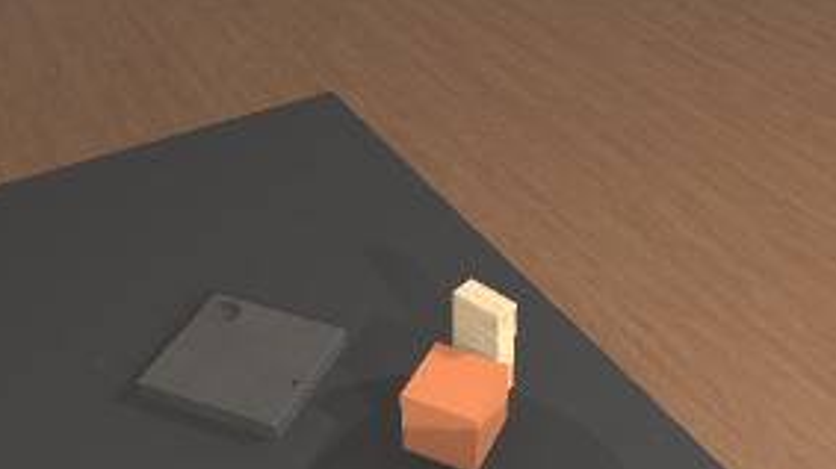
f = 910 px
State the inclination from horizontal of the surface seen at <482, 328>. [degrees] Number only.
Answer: 90
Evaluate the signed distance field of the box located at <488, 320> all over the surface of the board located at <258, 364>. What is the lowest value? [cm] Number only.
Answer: 9.8
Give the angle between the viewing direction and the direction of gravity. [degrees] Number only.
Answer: 53
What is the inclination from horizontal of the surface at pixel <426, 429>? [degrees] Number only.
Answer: 90
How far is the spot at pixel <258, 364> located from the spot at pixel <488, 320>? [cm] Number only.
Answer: 19.5
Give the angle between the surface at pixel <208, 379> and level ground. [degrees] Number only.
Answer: 0
